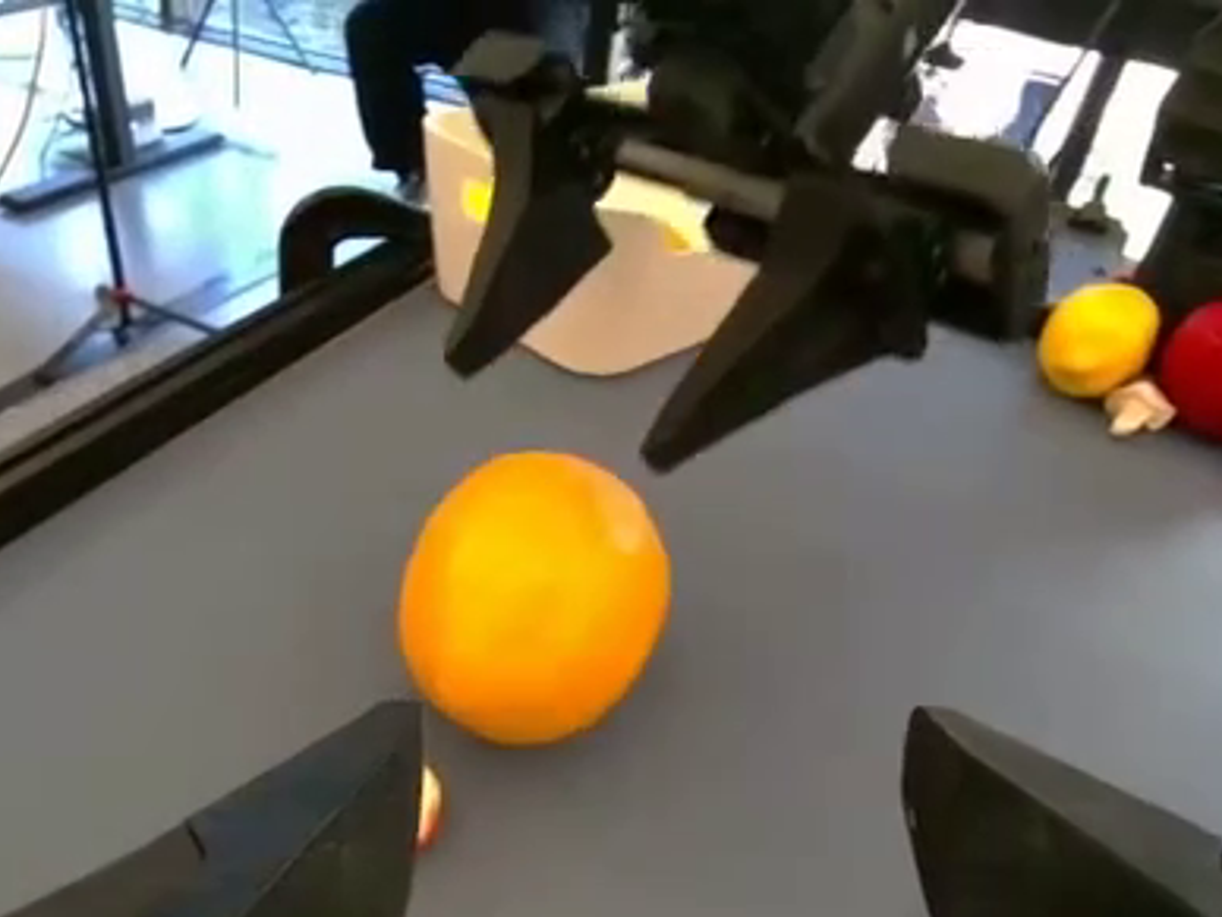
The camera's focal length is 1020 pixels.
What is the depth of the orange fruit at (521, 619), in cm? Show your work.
Real size ≈ 8.0 cm
Endpoints: (467, 729), (598, 467)
Size in the image = sqrt((598 - 467)^2 + (729 - 467)^2) = 293 px
Depth = focal length * real size / size in the image = 1020 * 8.0 / 293 = 27.8 cm
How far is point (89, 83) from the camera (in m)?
2.465
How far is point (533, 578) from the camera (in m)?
0.258
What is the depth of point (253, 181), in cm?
282.5
